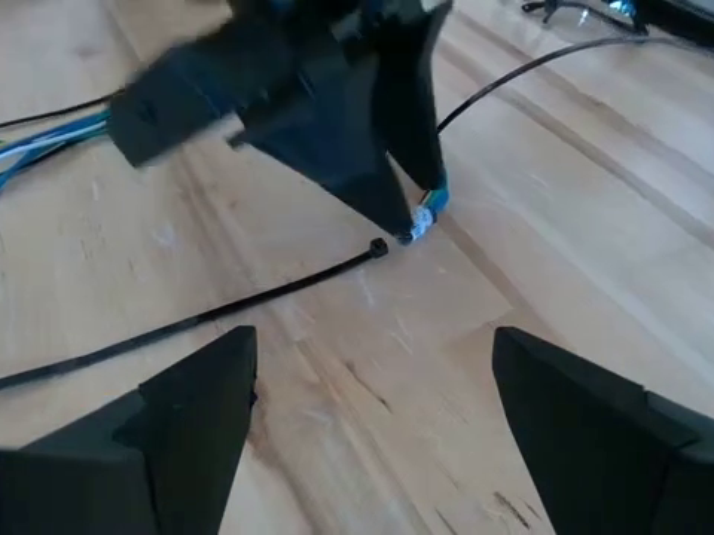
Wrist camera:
Is point (x=289, y=199) nearer than 41 cm to the camera or not? -> Yep.
Of point (x=304, y=476) and point (x=551, y=503), which is a longer way from the camera? -> Point (x=304, y=476).
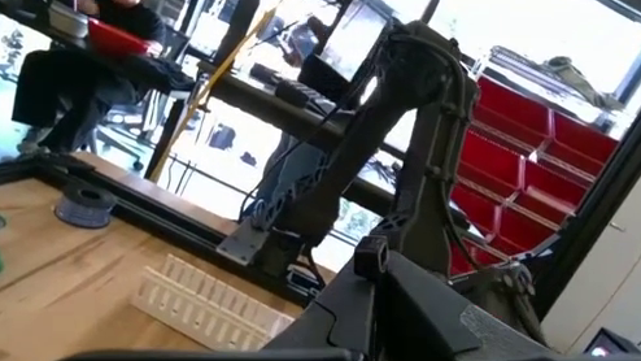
Is point (x=44, y=168) nearer than 30 cm to the camera or not? -> Nope.
Of point (x=319, y=138) and point (x=278, y=327), which is a longer way from the camera? -> Point (x=319, y=138).
